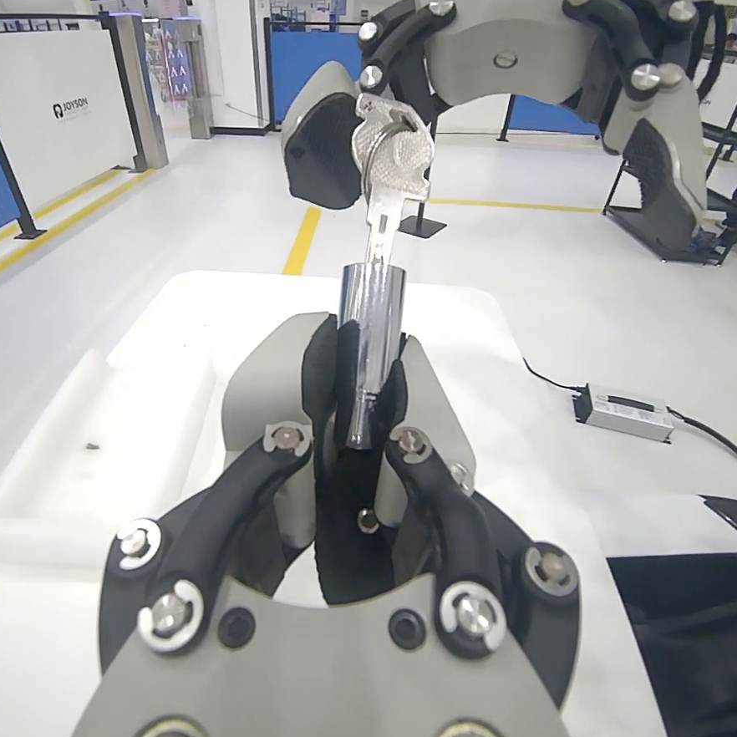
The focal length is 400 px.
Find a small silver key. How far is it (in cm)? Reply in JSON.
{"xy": [393, 148], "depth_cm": 12.2}
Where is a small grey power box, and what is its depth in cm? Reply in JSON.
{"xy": [607, 409], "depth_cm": 126.0}
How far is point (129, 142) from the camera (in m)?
3.42
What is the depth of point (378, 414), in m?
0.11
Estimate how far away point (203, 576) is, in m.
0.06
